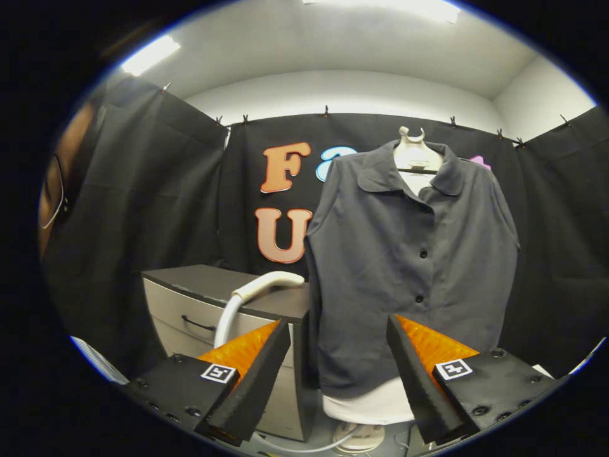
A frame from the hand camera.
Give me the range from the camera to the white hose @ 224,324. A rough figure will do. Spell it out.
fifteen inches
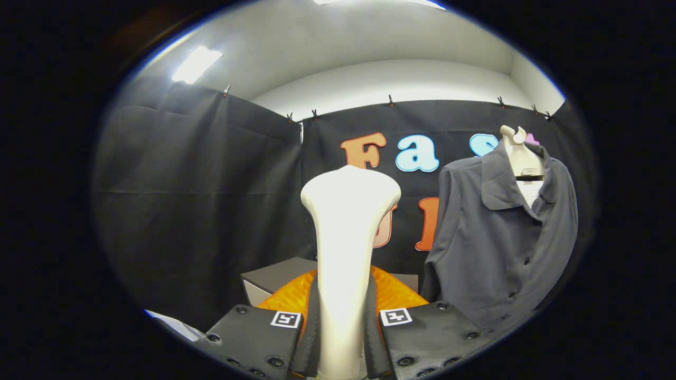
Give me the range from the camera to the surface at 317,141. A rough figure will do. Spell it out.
forty-six inches
